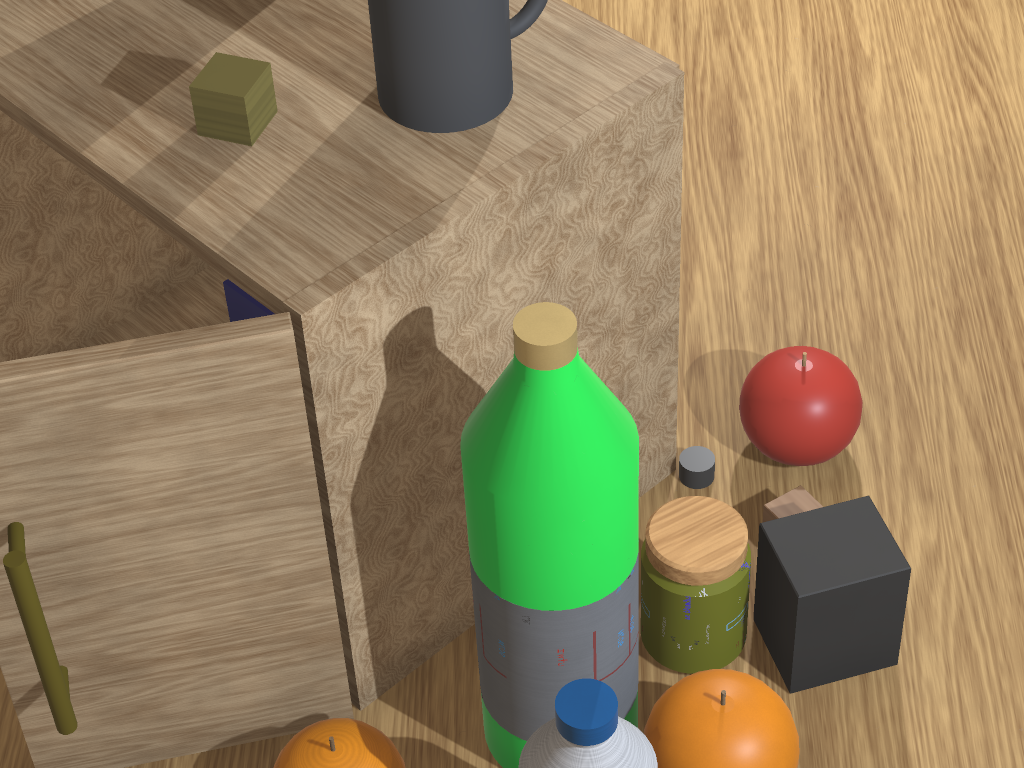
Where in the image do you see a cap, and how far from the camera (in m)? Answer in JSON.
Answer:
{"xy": [696, 467], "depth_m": 1.302}

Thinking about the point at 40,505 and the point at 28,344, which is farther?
the point at 28,344

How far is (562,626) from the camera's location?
3.460 ft

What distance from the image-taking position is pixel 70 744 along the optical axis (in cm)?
114.8

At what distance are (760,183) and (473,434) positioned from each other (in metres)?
0.579

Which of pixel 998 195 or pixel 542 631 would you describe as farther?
pixel 998 195

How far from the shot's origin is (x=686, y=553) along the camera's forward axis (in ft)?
3.767

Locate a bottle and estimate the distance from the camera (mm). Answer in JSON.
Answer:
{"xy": [550, 533], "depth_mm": 1005}

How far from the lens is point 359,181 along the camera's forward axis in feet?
3.454

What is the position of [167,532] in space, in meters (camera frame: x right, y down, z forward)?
(-0.174, 0.075, 1.050)

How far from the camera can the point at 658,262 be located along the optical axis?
1.185 metres

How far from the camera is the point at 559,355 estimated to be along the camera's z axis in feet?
3.162

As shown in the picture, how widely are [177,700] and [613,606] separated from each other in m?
0.257

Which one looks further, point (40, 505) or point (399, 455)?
point (399, 455)

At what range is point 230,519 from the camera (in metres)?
1.054

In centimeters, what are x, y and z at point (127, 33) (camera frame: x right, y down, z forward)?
(-21.4, -19.5, 115.5)

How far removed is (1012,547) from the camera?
1.266 meters

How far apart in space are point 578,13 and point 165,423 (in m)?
0.339

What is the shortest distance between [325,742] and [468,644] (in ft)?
0.502
